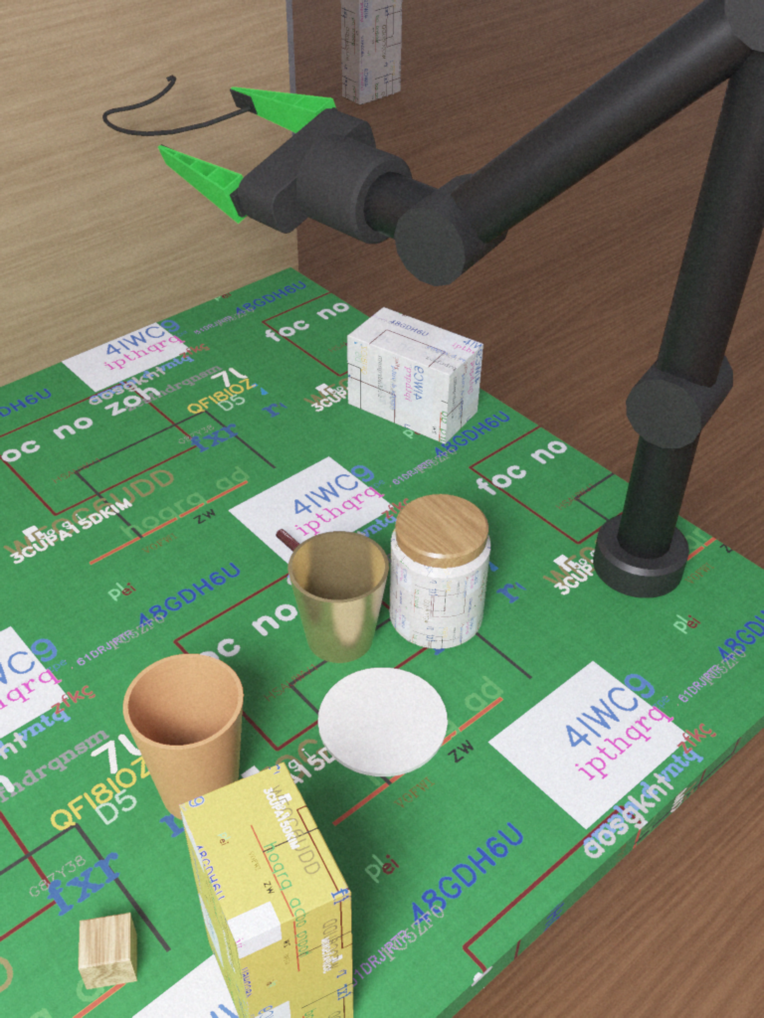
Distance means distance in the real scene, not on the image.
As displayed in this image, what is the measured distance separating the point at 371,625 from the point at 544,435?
337mm

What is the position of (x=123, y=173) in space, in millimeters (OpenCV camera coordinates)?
(-265, -344, 1098)

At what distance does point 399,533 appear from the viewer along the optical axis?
81.9 cm

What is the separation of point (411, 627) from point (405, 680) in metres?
0.043

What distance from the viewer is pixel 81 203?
1.083 m

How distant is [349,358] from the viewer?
107.7cm

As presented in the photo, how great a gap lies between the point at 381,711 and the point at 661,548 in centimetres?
27.5

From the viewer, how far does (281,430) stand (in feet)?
3.553

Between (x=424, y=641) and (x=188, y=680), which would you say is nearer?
(x=188, y=680)

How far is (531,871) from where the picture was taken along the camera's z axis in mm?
731

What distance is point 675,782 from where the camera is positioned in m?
0.784

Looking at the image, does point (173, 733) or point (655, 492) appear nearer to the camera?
point (173, 733)

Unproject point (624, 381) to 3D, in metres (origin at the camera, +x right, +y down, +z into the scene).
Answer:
(0.501, -0.264, 2.215)

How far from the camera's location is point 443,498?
848 mm

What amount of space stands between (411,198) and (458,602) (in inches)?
12.07

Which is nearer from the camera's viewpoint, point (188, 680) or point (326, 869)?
point (326, 869)

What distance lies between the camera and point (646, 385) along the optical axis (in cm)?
78.9
